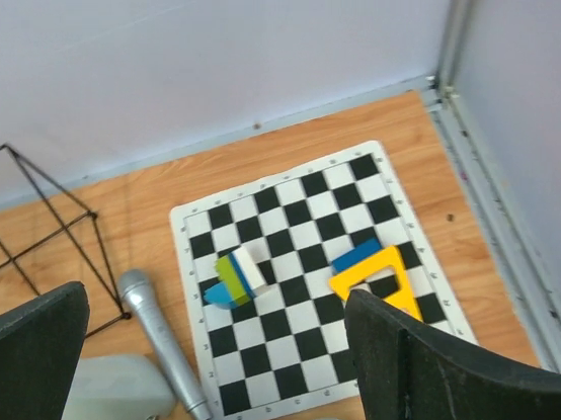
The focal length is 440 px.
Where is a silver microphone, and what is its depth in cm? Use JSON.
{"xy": [136, 285], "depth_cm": 60.5}
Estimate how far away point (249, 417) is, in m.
0.537
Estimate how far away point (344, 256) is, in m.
0.554
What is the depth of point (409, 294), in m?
0.526
